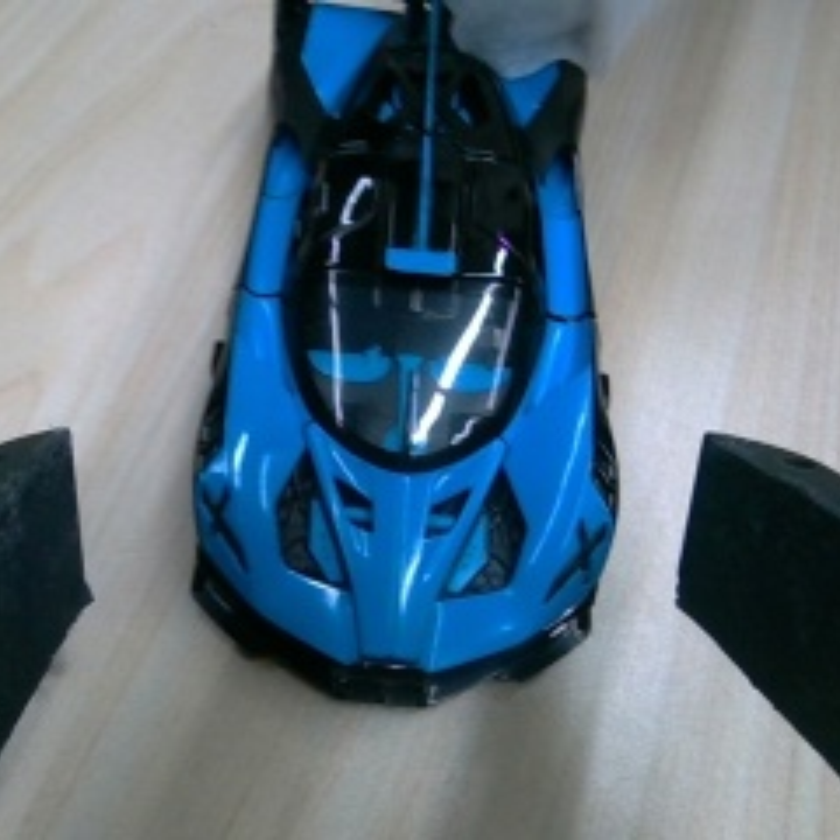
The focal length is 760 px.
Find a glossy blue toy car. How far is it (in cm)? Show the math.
Location: (404, 491)
Edges: (219, 347), (593, 359)
Span in the image = √((593 − 219)² + (359 − 347)²) = 374 px
Real span ≈ 6.3 cm
Distance = focal length × real span / span in the image = 760 × 6.3 / 374 = 12.8 cm
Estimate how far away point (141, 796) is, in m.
0.120
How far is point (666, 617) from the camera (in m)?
0.131
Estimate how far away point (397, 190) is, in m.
0.132
